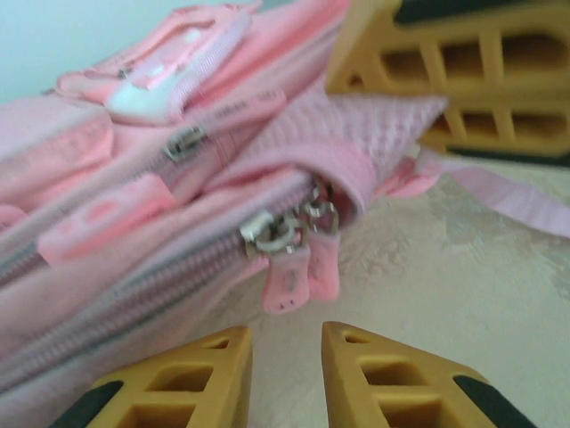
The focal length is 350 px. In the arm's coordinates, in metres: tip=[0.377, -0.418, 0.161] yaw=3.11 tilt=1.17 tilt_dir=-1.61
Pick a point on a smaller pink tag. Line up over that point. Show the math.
Smaller pink tag: pixel (286, 292)
Going straight down, the gripper lands: below the picture
Error right in the picture ≈ 0.000 m
Error up in the picture ≈ 0.008 m
Picture right, in the arm's axes = (cos(yaw), sin(yaw)) = (cos(3.11), sin(3.11)) = (-1.000, 0.032)
Picture up, in the arm's axes = (-sin(yaw), cos(yaw)) = (-0.032, -1.000)
Move = error right × picture right + error up × picture up = 0.000 × (-1.000, 0.032) + 0.008 × (-0.032, -1.000) = (0.000, -0.008) m
New position = tip + move = (0.377, -0.418) + (0.000, -0.008) = (0.377, -0.426) m
Distance to move = √(0.000² + (-0.008)²) = 0.008 m
Already lined up (within 0.02 m)? 0.008 < 0.02, so yes
